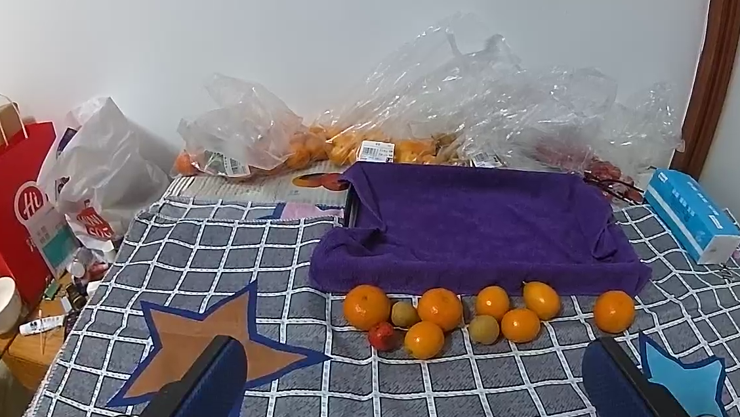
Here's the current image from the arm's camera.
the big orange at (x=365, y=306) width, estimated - 4.0 centimeters
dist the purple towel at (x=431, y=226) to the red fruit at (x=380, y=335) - 18.7 centimeters
